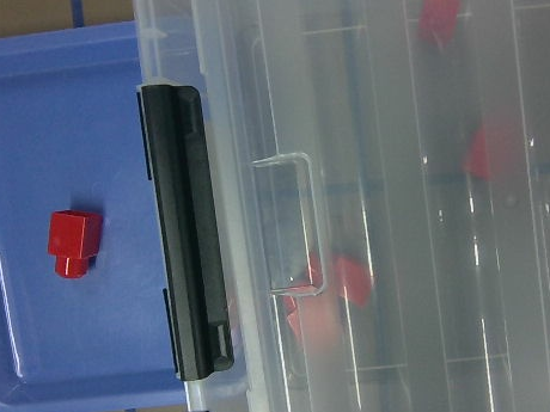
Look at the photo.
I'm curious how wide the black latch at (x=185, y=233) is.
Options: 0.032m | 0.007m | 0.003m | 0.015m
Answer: 0.032m
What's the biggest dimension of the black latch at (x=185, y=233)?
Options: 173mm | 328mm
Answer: 173mm
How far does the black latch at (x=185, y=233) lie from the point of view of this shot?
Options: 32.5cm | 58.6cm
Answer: 32.5cm
